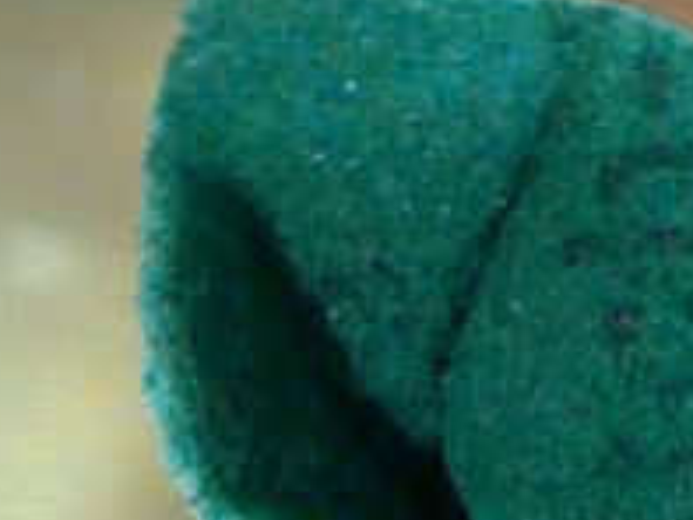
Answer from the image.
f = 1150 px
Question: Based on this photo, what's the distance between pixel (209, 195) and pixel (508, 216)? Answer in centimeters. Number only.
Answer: 2.4

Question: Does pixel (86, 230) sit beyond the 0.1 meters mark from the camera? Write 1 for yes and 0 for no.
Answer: 1

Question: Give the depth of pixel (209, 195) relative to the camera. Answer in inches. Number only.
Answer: 3.7

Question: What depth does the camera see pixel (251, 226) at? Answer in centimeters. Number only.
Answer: 9.4

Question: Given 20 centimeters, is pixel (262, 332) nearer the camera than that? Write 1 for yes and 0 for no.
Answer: 1

